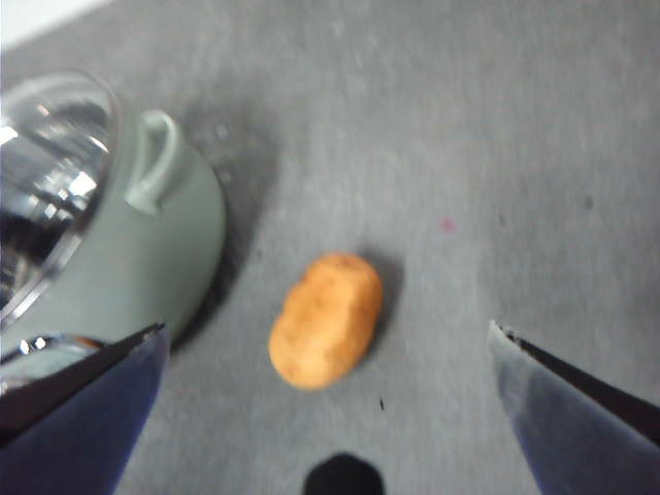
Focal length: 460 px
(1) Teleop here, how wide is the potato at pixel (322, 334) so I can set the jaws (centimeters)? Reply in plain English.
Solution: The estimated width of the potato at pixel (322, 334) is 6.1 cm.
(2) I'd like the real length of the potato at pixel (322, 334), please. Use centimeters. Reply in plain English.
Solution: The true length of the potato at pixel (322, 334), not its pixel size, is 9.2 cm.
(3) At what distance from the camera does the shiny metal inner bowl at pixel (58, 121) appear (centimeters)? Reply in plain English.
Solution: From where the picture was taken, the shiny metal inner bowl at pixel (58, 121) is about 40.0 cm away.
